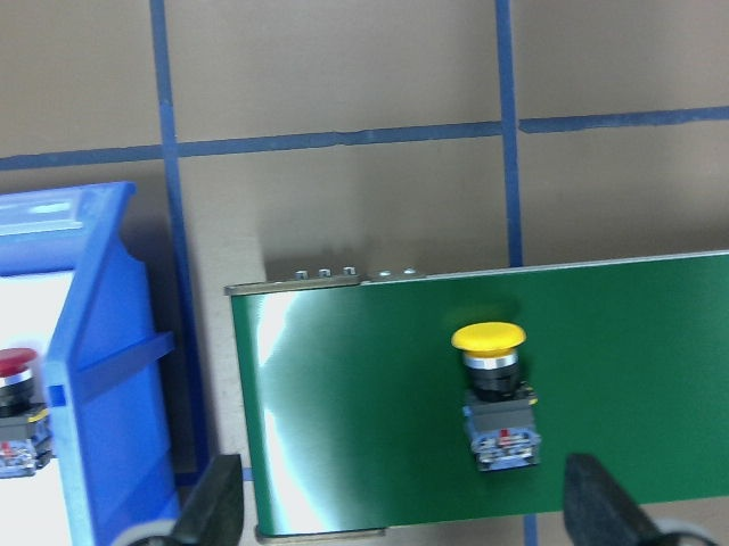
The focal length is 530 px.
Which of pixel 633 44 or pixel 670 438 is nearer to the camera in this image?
pixel 670 438

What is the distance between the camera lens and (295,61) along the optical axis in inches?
14.59

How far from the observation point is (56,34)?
1.205ft

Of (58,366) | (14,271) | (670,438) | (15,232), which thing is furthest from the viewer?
(14,271)

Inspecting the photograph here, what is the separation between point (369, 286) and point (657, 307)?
18.0 cm

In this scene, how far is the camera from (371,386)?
1.094ft

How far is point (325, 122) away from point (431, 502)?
0.26 meters

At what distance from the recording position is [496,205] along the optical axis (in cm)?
38.3

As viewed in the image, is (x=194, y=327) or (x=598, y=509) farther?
(x=194, y=327)

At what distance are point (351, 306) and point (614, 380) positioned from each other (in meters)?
0.17

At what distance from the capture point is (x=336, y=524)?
0.34 metres

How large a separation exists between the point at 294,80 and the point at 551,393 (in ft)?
0.89

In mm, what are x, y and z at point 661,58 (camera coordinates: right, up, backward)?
(201, 150, -370)

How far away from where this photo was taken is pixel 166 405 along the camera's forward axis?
39.7 centimetres

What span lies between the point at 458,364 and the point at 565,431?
80 mm

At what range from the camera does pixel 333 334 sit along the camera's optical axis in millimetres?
331

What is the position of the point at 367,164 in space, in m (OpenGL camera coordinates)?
(-0.005, 0.078, -0.379)

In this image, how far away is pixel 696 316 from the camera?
1.090 ft

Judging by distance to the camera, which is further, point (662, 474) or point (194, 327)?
point (194, 327)

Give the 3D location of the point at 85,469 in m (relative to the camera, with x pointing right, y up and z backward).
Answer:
(-0.144, -0.098, -0.264)

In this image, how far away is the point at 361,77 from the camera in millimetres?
372

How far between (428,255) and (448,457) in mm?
139

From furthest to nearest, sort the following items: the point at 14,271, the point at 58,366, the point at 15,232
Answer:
the point at 14,271, the point at 15,232, the point at 58,366
